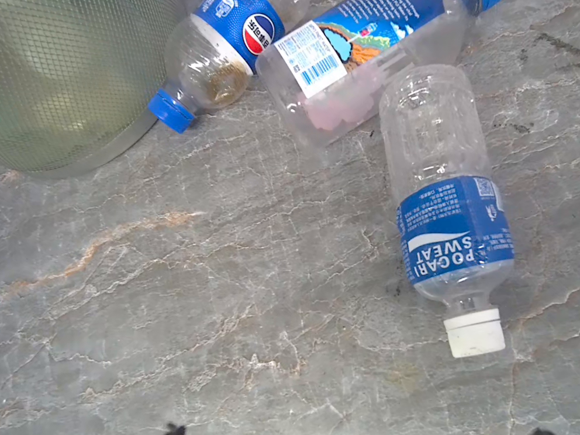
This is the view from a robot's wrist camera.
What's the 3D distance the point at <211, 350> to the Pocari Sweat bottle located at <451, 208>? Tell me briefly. ~19.1cm
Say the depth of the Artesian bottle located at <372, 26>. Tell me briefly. 24.4cm, roughly.
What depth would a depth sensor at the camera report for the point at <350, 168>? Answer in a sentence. It's 29.6cm away.
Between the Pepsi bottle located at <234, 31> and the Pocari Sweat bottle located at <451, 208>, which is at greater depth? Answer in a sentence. The Pepsi bottle, it's more distant.
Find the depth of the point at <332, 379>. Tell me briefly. About 25.8cm.
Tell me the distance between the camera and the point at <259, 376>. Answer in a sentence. It's 27.4cm away.
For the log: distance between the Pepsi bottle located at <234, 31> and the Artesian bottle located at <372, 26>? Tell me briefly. Roughly 10.6cm in a straight line.
